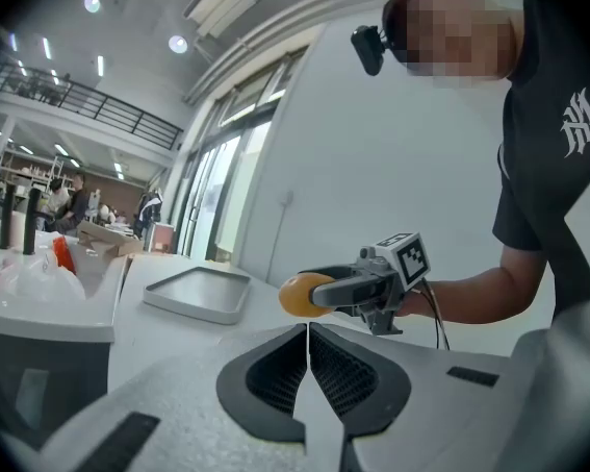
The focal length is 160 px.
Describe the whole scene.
A person in a dark short-sleeved top stands at a white table, holding a gripper device that grips a rounded orange-yellow object near a shallow grey tray. The black jaws of another gripper are in the foreground. Behind the table are a pale wall, tall windows, and a large room with a railed upper level and people in the distance.
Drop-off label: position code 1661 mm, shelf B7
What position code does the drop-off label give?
The label gives a position code of 1661 mm.
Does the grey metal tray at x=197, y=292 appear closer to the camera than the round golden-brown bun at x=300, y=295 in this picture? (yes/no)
No.
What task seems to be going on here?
Someone seems to be using a hand-held gripper to move a rounded orange-yellow object near a tray.
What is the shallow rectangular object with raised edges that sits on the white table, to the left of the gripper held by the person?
Tray
